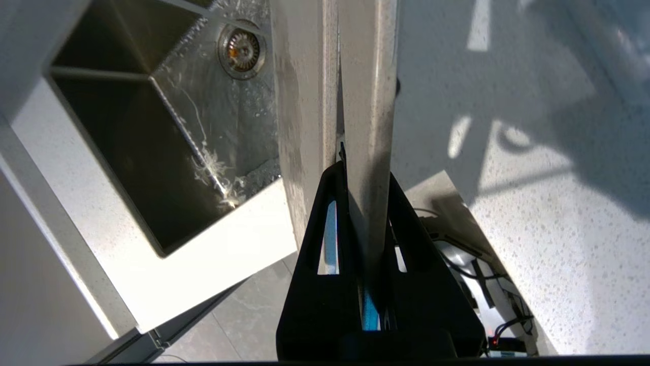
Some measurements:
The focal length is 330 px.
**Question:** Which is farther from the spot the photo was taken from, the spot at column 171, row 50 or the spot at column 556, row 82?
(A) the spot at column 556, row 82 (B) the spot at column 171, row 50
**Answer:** (B) the spot at column 171, row 50

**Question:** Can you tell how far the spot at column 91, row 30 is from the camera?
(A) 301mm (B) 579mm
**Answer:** (B) 579mm

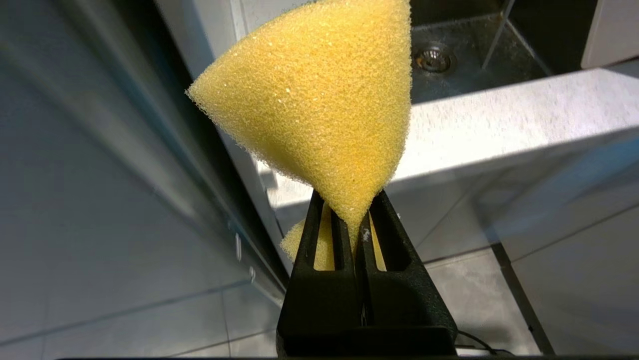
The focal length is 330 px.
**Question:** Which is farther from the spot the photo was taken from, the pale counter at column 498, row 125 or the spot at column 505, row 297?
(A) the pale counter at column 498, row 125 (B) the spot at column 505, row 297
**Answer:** (B) the spot at column 505, row 297

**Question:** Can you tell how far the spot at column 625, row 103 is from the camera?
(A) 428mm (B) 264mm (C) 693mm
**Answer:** (A) 428mm

